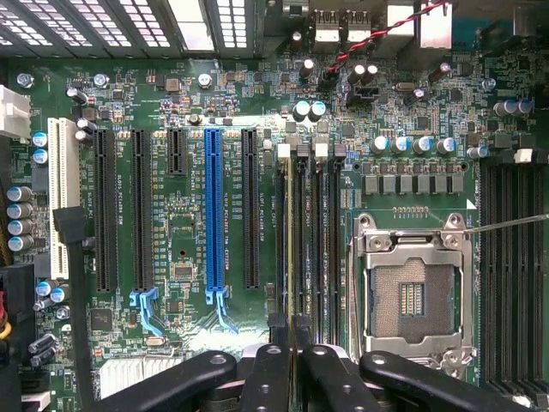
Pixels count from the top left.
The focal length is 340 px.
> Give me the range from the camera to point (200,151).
approximately 0.197 m
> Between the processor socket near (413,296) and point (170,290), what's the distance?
approximately 0.145 m
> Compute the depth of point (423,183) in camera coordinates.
approximately 0.199 m
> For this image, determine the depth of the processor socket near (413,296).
approximately 0.202 m
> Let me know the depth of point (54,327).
approximately 0.194 m
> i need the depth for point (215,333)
approximately 0.198 m
